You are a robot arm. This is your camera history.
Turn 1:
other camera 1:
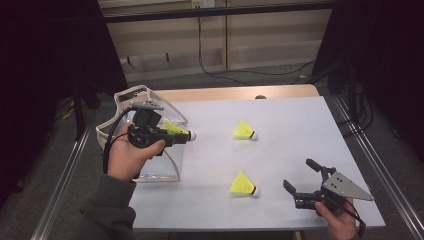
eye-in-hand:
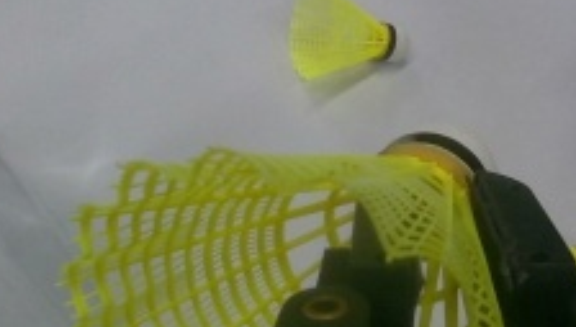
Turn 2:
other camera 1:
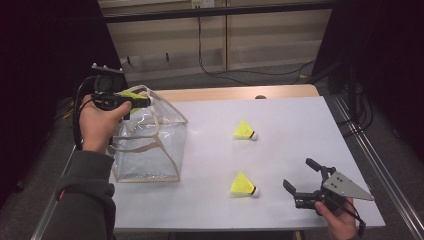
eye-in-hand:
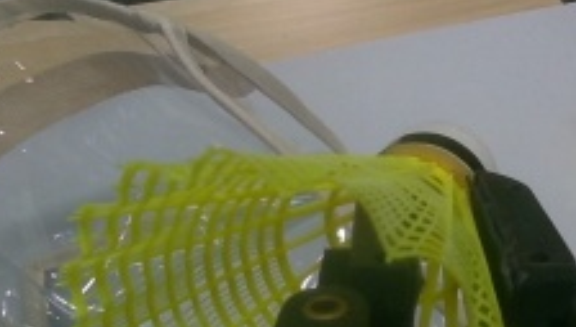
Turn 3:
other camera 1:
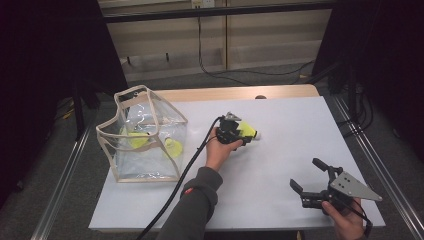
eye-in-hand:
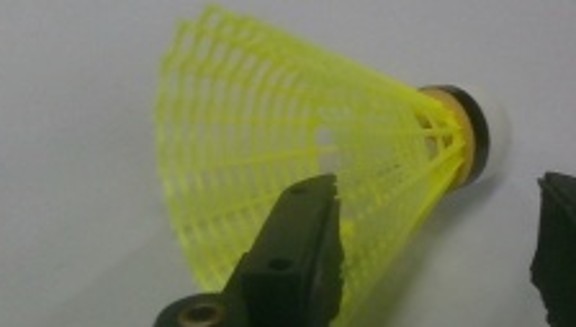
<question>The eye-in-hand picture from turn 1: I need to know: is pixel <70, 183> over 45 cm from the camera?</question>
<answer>No</answer>
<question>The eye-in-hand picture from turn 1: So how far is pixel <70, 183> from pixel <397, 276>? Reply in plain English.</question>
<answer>The distance from pixel <70, 183> to pixel <397, 276> is 29.0 cm.</answer>
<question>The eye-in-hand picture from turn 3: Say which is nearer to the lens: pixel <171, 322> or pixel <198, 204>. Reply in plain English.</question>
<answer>From the camera's viewpoint, the closer of pixel <171, 322> and pixel <198, 204> is pixel <171, 322>.</answer>
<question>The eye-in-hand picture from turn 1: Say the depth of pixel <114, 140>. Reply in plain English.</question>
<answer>From where the picture was taken, pixel <114, 140> is about 35.4 cm away.</answer>
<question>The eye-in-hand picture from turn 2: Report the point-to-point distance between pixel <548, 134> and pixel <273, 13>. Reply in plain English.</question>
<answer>Measured in 3D, the distance from pixel <548, 134> to pixel <273, 13> is 25.2 cm.</answer>
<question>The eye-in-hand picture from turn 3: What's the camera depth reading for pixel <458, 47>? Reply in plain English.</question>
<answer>In camera coordinates, pixel <458, 47> has a depth of 18.1 cm.</answer>
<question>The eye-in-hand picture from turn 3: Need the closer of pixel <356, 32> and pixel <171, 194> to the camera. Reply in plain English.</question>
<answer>Of the two, pixel <356, 32> and pixel <171, 194>, the one nearest the camera is pixel <171, 194>.</answer>
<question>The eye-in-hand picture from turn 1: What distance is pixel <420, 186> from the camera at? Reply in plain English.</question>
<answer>The range from the camera to pixel <420, 186> is 10.3 cm.</answer>
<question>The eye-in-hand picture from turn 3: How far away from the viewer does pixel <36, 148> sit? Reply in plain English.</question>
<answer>Pixel <36, 148> has a depth from the camera of 14.8 cm.</answer>
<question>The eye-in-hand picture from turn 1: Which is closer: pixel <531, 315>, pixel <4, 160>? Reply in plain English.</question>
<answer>The nearer to the camera, of pixel <531, 315> and pixel <4, 160>, is pixel <531, 315>.</answer>
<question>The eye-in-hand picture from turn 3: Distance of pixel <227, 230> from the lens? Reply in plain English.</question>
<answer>The distance from the camera to pixel <227, 230> is 12.2 cm.</answer>
